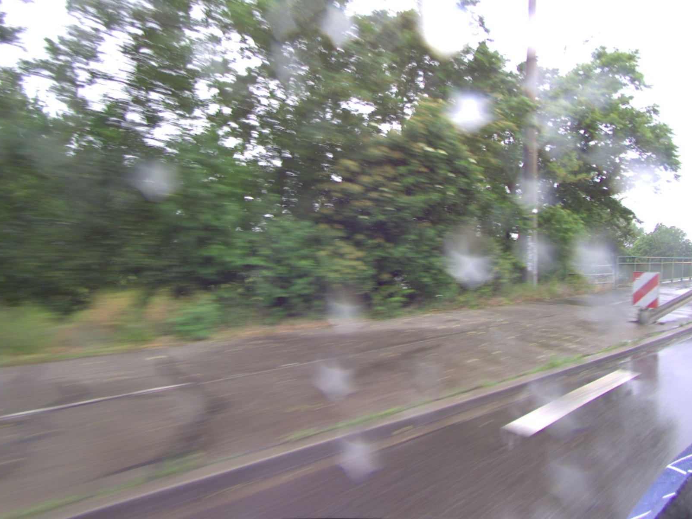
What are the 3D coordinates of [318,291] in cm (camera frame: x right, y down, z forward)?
(-53, 61, 848)

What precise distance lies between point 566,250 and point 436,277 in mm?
7332

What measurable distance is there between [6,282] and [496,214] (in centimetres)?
1336

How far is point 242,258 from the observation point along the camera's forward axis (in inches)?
297

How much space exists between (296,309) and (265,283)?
0.90m

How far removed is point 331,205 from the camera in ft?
29.7

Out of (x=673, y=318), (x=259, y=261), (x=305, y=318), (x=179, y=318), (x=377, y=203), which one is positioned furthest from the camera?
(x=673, y=318)

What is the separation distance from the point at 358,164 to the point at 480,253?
192 inches

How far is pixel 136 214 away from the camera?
7.11m

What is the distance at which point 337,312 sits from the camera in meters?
8.69

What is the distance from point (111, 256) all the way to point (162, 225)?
1.10 metres

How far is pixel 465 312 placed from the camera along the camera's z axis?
10.3 metres

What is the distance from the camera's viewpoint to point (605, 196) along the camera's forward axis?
63.4ft

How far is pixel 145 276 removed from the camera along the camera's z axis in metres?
6.90

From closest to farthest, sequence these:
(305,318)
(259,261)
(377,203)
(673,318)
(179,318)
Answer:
(179,318), (259,261), (305,318), (377,203), (673,318)

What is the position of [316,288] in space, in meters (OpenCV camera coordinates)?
(-0.60, 0.56, 8.53)

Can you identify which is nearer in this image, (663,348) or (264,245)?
(264,245)

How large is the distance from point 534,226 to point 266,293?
918cm

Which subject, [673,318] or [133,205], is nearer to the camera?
[133,205]

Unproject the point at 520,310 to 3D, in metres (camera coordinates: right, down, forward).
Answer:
(4.33, 1.21, 10.75)

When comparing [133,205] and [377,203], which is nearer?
[133,205]

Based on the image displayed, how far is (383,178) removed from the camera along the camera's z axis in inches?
349

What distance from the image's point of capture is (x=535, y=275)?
14.0 m
